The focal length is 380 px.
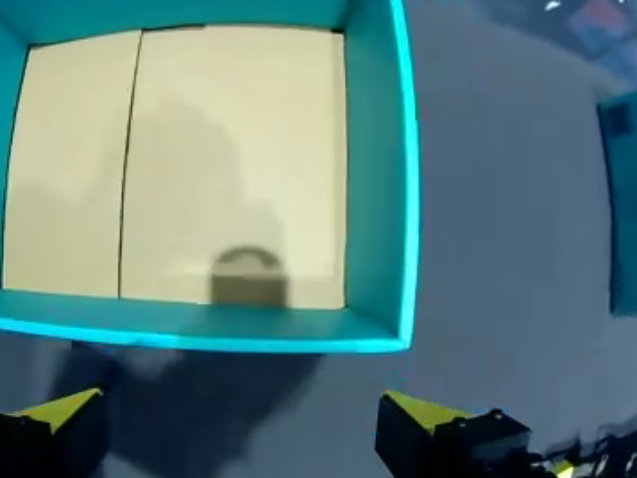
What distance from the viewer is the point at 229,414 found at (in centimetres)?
33.0

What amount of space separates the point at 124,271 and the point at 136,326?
0.431 ft

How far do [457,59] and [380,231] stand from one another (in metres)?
0.267

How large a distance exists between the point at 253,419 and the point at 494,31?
53.9 cm

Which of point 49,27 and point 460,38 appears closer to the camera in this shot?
point 49,27

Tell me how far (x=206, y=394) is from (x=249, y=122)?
10.30 inches

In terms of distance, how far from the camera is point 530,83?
408 millimetres

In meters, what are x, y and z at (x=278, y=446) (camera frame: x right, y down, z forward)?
(-0.034, 0.206, 0.336)

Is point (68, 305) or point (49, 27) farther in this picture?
point (49, 27)

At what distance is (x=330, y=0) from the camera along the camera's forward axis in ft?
1.005

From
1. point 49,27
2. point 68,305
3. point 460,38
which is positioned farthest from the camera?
point 460,38

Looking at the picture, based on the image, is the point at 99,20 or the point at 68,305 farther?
the point at 99,20

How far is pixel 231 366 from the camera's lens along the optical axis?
333 mm

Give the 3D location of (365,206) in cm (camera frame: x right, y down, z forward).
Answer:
(3.8, -2.5, 29.8)

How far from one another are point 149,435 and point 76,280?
0.174 meters

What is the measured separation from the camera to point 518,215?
393 mm

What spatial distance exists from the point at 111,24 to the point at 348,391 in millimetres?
443

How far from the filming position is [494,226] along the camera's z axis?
0.386 meters

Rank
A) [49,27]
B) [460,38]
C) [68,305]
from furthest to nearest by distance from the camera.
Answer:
1. [460,38]
2. [49,27]
3. [68,305]

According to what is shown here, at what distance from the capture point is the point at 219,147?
1.098ft

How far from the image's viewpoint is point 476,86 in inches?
15.39

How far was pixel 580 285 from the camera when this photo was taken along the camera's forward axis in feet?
1.345

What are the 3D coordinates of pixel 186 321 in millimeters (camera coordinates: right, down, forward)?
(-87, 55, 239)
